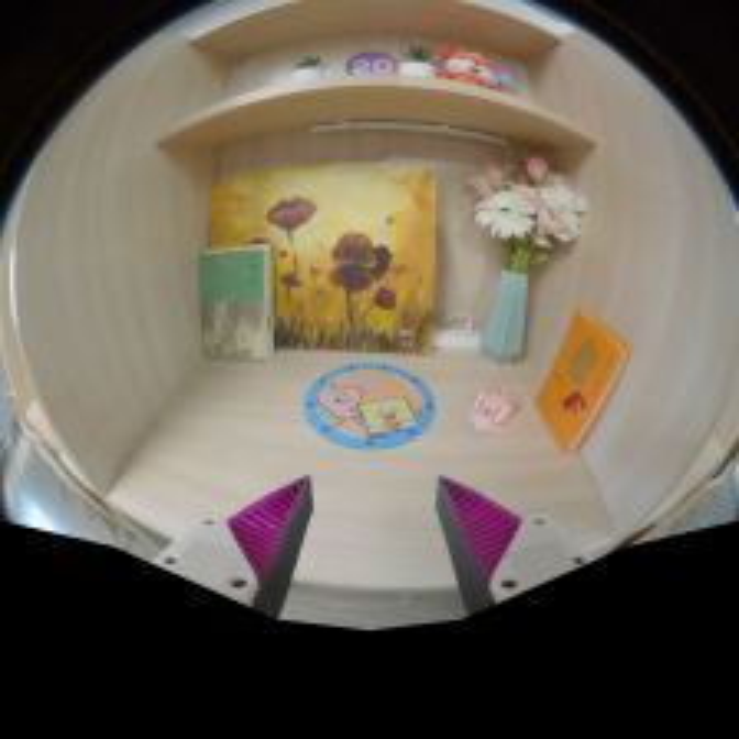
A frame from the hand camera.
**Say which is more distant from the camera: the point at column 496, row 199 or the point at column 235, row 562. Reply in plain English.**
I think the point at column 496, row 199.

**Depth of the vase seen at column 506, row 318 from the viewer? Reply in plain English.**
The vase seen at column 506, row 318 sits about 0.515 m away.

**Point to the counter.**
column 232, row 463

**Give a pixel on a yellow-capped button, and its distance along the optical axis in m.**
I'd need a view that shows the yellow-capped button, and this one doesn't.

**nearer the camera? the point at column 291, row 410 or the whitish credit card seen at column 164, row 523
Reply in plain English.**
I can't answer that: there isn't a whitish credit card in the photo.

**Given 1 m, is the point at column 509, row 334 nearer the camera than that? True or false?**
true

